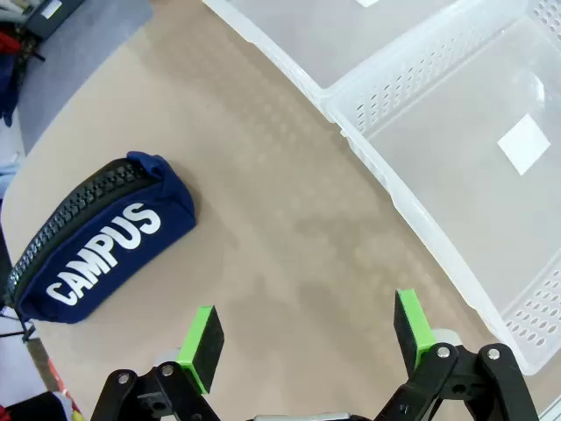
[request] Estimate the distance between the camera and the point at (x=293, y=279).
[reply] Around 24.7 centimetres
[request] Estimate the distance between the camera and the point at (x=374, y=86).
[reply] Around 18.4 centimetres
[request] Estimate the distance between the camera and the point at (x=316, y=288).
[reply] Around 24.2 centimetres
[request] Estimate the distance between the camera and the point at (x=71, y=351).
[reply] Around 28.9 centimetres
